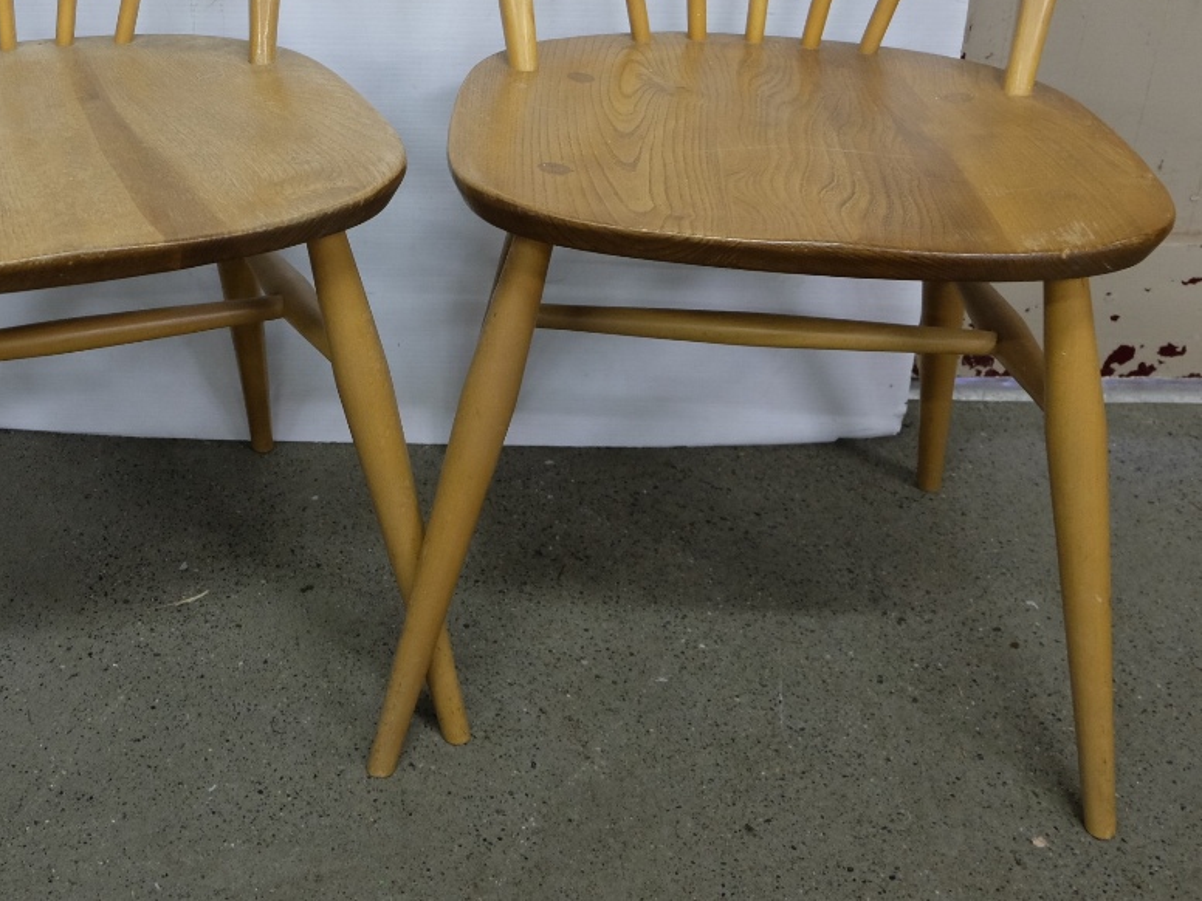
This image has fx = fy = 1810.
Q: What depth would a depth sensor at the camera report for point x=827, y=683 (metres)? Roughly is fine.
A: Depth: 1.2 m.
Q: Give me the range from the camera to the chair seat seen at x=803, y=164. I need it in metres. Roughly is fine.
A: I'd estimate 1.0 m.
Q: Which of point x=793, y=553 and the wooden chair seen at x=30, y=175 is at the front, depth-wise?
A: The wooden chair seen at x=30, y=175 is closer to the camera.
